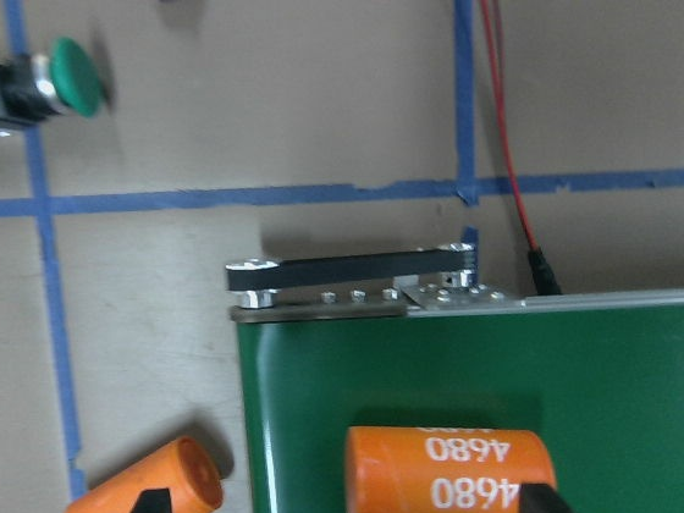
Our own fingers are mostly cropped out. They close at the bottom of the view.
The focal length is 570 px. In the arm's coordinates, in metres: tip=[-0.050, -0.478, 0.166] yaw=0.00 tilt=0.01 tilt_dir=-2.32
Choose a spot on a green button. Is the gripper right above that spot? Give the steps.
Green button: at (75, 76)
Where the gripper would land: (326, 392)
Gap right in the image ≈ -0.120 m
Gap up in the image ≈ 0.151 m
Image right, in the arm's axes = (cos(yaw), sin(yaw)) = (cos(0.00), sin(0.00)) = (1.000, 0.000)
Image up, in the arm's axes = (-sin(yaw), cos(yaw)) = (0.000, 1.000)
Move = gap right × image right + gap up × image up = -0.120 × (1.000, 0.000) + 0.151 × (0.000, 1.000) = (-0.120, 0.151) m
Goal = tip + move = (-0.050, -0.478) + (-0.120, 0.151) = (-0.170, -0.327) m
Distance to move = √((-0.120)² + 0.151²) = 0.193 m
Lined up (within 0.02 m)? 0.193 ≥ 0.02, so no
